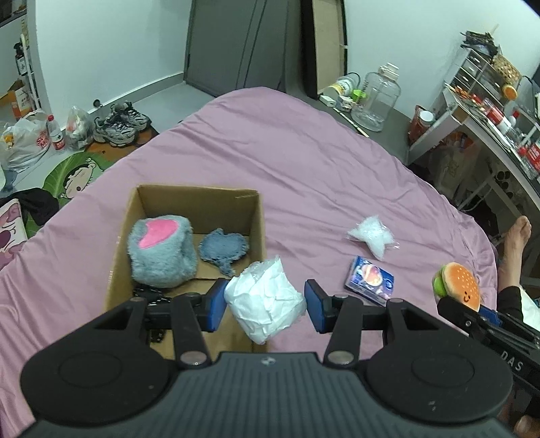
**Question:** Does the white wad fall short of being as far from the camera as the white pouch?
a. no
b. yes
**Answer:** b

**Question:** Sweeping your eyes right to left across the picture, which one do you see second, the white pouch or the white wad?
a. the white pouch
b. the white wad
**Answer:** b

**Question:** Which way would a fan aimed from the white wad at the white pouch push the air, right or left as seen by the camera?
a. left
b. right
**Answer:** b

